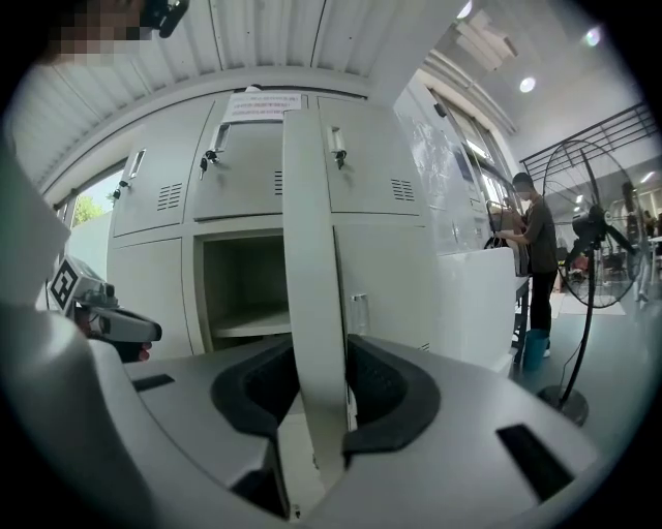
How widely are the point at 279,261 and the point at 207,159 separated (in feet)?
1.493

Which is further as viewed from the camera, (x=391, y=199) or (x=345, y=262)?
(x=391, y=199)

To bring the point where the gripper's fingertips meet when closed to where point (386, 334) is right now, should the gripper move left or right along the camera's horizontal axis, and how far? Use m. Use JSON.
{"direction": "right", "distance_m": 0.136}

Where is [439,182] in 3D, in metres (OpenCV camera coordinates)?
(0.440, -0.317, 0.515)

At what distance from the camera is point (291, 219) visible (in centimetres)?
7.5

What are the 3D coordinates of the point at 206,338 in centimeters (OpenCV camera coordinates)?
(-25.7, 16.2, 25.5)

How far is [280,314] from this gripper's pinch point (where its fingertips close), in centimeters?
36.9

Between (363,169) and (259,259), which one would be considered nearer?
(363,169)

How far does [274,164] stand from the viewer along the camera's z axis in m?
0.305

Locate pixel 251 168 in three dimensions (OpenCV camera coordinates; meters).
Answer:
(-0.171, -0.201, 0.292)

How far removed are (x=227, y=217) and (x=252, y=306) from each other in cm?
39.4

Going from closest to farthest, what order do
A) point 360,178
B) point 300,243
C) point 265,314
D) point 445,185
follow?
point 300,243 < point 360,178 < point 265,314 < point 445,185

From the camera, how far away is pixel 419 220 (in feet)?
1.259

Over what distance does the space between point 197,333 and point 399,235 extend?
50.1 cm

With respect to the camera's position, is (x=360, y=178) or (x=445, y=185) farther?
(x=445, y=185)

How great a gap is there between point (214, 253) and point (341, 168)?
1.270ft

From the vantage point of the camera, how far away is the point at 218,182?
271 mm

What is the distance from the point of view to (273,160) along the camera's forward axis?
1.002ft

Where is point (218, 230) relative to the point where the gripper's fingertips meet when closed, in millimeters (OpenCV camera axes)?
(-217, -113, 167)

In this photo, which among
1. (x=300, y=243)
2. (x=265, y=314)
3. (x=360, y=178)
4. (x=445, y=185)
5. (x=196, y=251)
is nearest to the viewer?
(x=300, y=243)

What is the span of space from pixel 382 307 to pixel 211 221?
409 mm

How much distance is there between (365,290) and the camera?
0.324m

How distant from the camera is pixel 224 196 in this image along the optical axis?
10.76 inches

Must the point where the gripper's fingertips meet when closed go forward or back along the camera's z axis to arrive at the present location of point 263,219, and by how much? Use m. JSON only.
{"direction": "forward", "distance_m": 0.189}

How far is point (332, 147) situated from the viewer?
34.4 cm

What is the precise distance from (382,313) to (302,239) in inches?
12.33

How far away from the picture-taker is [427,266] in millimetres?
374
